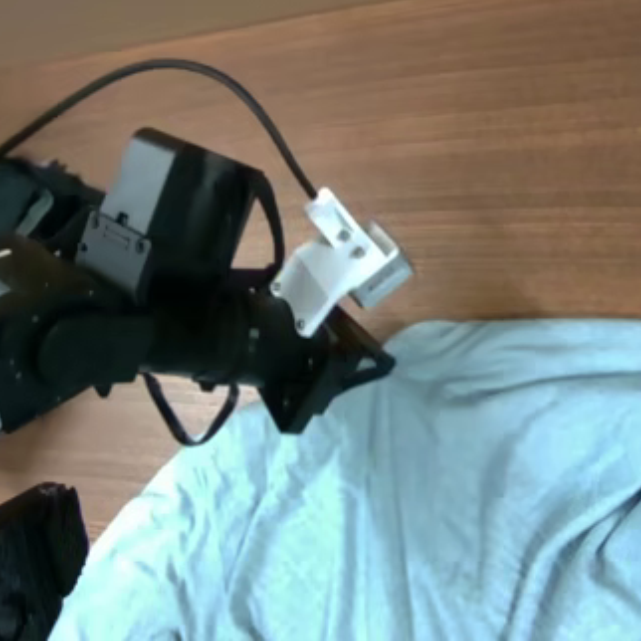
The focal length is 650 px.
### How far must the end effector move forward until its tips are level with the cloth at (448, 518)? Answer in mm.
The cloth at (448, 518) is 247 millimeters ahead.

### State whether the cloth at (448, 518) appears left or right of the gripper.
For the cloth at (448, 518), it's right.

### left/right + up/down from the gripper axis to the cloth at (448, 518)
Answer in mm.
It's 50 millimeters to the right and 244 millimeters down.

